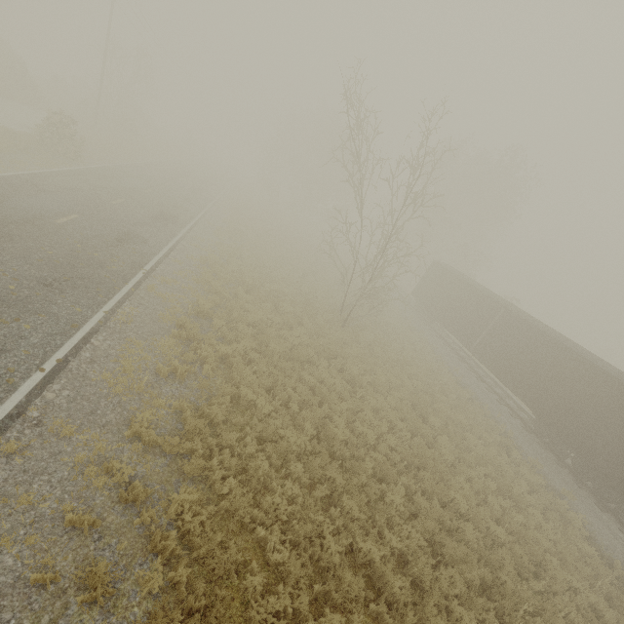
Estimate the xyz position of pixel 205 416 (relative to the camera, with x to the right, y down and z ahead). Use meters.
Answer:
(-2.75, 2.70, 8.04)

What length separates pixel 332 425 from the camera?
952 cm

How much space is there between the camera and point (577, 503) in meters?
12.9

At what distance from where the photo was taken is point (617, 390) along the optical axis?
44.3 feet

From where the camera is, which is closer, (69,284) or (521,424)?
(69,284)

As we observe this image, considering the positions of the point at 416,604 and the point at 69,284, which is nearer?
the point at 416,604

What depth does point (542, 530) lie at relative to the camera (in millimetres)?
10758

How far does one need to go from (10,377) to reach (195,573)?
5.30m

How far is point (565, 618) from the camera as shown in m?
8.09

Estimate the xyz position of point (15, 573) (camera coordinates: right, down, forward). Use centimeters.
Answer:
(-409, 360, 429)

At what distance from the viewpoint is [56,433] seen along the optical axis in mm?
6047

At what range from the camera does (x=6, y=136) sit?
1798cm

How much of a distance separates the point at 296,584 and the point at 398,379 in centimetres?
991

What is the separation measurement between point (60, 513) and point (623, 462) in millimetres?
18295

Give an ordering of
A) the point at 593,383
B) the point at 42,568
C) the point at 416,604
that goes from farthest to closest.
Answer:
the point at 593,383, the point at 416,604, the point at 42,568

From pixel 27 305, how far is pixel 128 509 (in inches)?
238

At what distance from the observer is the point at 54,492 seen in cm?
525

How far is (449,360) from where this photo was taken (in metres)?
21.7

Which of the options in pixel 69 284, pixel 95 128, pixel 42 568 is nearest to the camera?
pixel 42 568

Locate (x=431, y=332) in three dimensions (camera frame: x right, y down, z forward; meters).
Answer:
(9.67, 1.70, 25.25)

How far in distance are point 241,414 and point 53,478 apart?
4338mm

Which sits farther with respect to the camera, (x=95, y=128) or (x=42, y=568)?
(x=95, y=128)

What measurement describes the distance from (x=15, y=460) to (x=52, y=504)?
107 cm
